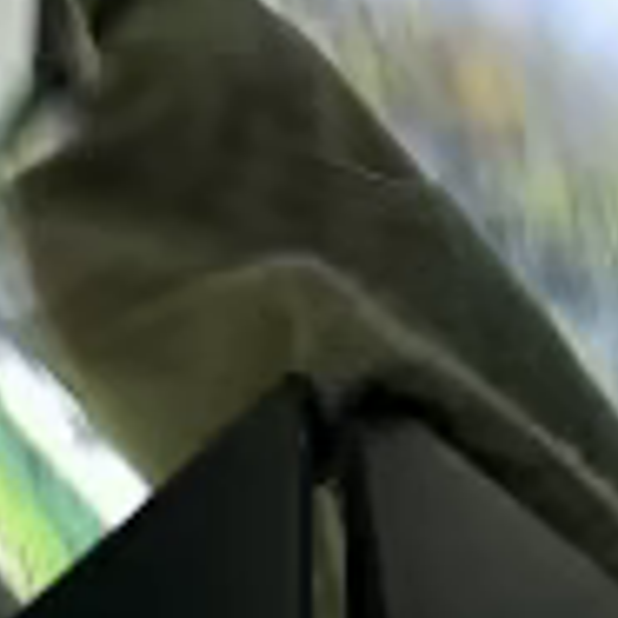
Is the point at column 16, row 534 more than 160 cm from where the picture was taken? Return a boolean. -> false
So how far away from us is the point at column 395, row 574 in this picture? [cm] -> 12.3
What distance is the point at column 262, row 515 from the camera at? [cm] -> 12.9
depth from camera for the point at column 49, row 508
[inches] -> 32.7
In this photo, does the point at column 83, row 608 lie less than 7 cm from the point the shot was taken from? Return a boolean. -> false
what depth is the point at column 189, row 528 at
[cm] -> 12.6
